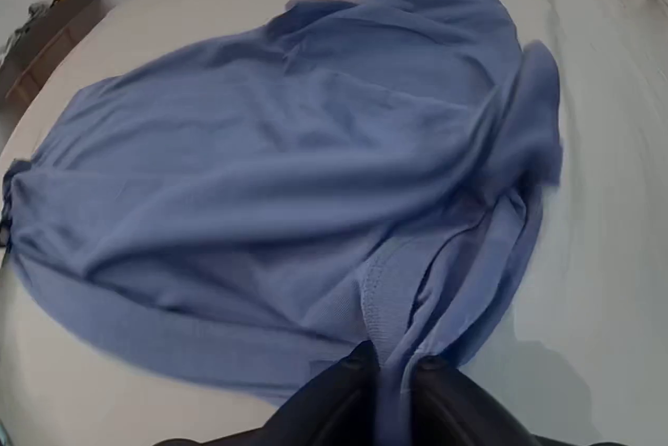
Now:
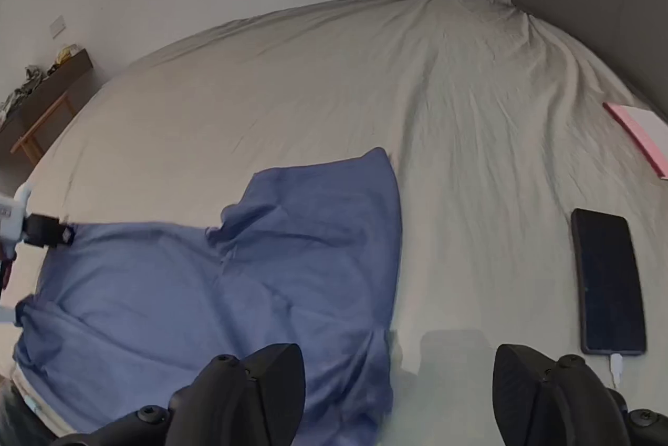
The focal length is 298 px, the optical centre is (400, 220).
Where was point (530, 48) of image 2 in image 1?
[654, 6]
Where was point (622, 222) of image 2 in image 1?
out of view
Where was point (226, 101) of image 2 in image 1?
[235, 11]
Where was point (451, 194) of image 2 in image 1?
[660, 239]
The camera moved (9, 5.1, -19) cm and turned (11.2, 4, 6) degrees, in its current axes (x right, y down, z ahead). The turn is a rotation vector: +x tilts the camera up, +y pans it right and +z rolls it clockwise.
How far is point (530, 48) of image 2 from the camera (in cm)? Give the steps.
Match in image 1: (654, 6)
Lens distortion: too large to triangulate
Depth by eye ≈ 62.4 cm
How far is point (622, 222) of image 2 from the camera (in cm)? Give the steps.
Match in image 1: out of view, so can't triangulate
Depth by eye ≈ 29.1 cm
